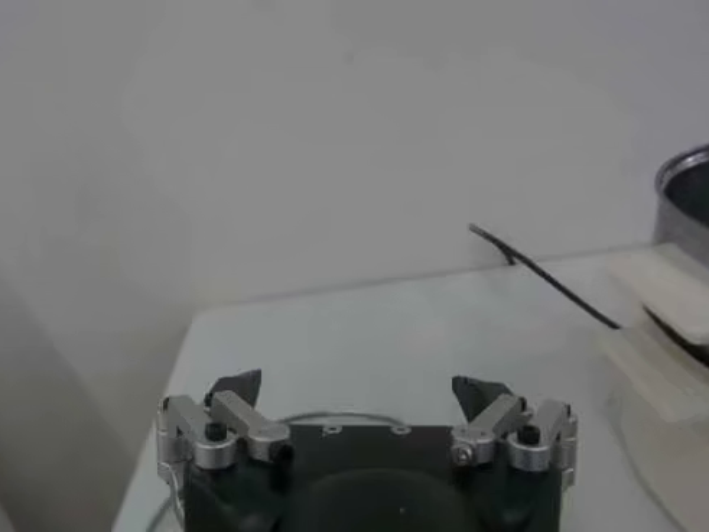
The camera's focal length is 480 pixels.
real distance the surface at (153, 49) to the surface at (459, 483) - 20.9 inches.
deeper of the surface at (377, 460) and the surface at (288, 59) - The surface at (288, 59).
the surface at (267, 408)/the surface at (386, 224) closer to camera - The surface at (267, 408).
the surface at (45, 117) depth estimate - 20.5 inches.
lens-to-surface at (153, 49) distance - 19.8 inches.
the surface at (459, 483) range from camera - 5.5 inches.
